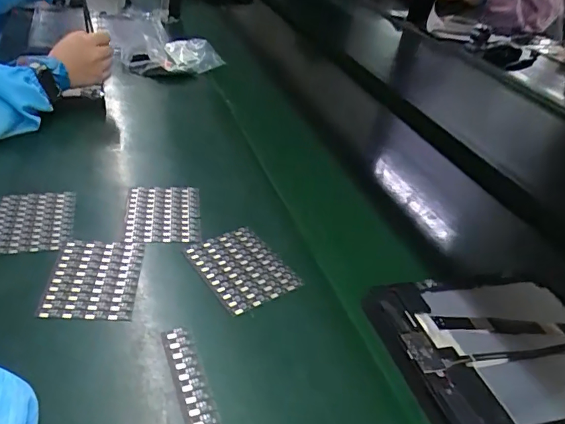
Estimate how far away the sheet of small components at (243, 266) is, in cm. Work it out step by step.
Edges: (184, 252), (303, 284)
True span ≈ 12.6 cm
Apparent span = sqrt((303 - 184)^2 + (284 - 252)^2) = 123 px
Focal length ≈ 460 px
Distance from the camera = focal length * true span / apparent span = 460 * 12.6 / 123 = 47.1 cm
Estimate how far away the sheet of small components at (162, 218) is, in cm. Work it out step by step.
Edges: (124, 216), (200, 215)
True span ≈ 8.8 cm
Apparent span = sqrt((200 - 124)^2 + (216 - 215)^2) = 76 px
Distance from the camera = focal length * true span / apparent span = 460 * 8.8 / 76 = 53.3 cm
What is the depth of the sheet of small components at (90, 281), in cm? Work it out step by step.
Edges: (37, 316), (144, 245)
True span ≈ 12.6 cm
Apparent span = sqrt((144 - 37)^2 + (316 - 245)^2) = 128 px
Distance from the camera = focal length * true span / apparent span = 460 * 12.6 / 128 = 45.3 cm
